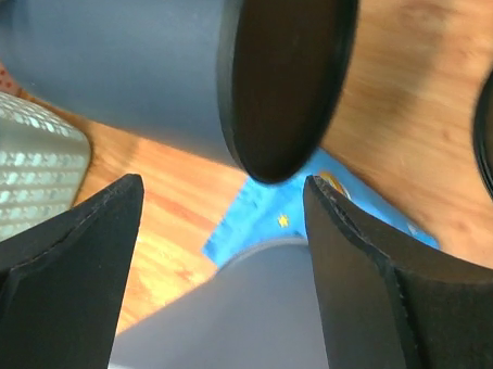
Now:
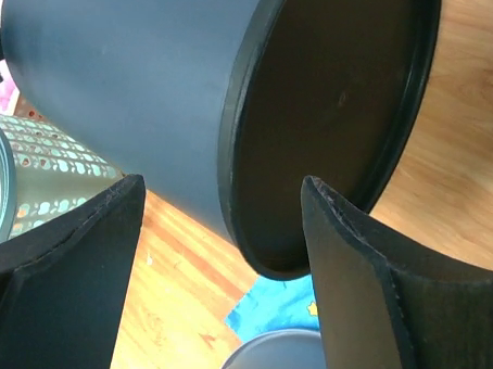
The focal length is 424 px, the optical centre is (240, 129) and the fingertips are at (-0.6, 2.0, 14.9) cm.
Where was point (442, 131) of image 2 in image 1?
[374, 56]
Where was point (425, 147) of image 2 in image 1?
[362, 69]
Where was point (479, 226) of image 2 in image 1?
[409, 123]
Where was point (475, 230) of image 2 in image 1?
[406, 126]
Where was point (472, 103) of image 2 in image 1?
[395, 31]
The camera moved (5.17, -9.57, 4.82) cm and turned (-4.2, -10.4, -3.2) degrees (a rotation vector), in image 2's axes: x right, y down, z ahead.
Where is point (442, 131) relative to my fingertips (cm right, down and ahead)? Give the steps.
In image 1: (374, 56)
Lens distortion: small
With the camera's turn undone = (374, 56) rotated by (4.2, 10.4, 3.2) degrees = (473, 27)
Parallax in y = 27 - 131 = -104 px
Pixels from centre = 27 - 129 = -102 px
Depth = (focal length × move down - pixels from centre × move ahead) / parallax = (424 × (-9.57) - (-102) × 4.82) / (-104) = (-4057.68 - (-491.64)) / (-104) = -3566.04 / (-104) = 34.3 cm
Right of the camera ≈ 16.5 cm
Down from the camera ≈ 0.2 cm
Offset = (right, down, depth) - fingertips = (16.5, 0.2, 34.3) - (-0.6, 2.0, 14.9) = (17.1, -1.8, 19.4) cm
Would closing now pinch that exact spot? no
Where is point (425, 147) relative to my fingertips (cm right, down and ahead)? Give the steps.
In image 1: (362, 69)
Lens distortion: small
With the camera's turn undone = (362, 69) rotated by (4.2, 10.4, 3.2) degrees = (458, 41)
Parallax in y = 41 - 147 = -106 px
Pixels from centre = 41 - 129 = -88 px
Depth = (focal length × move down - pixels from centre × move ahead) / parallax = (424 × (-9.57) - (-88) × 4.82) / (-106) = (-4057.68 - (-424.16)) / (-106) = -3633.52 / (-106) = 34.3 cm
Right of the camera = (x - centre x) × depth / focal length = (425 - 240) × 34.3 / 424 = 15.0 cm
Down from the camera = (y - centre y) × depth / focal length = (147 - 129) × 34.3 / 424 = 1.5 cm
Offset = (right, down, depth) - fingertips = (15.0, 1.5, 34.3) - (-0.6, 2.0, 14.9) = (15.6, -0.5, 19.4) cm
Would closing now pinch that exact spot? no
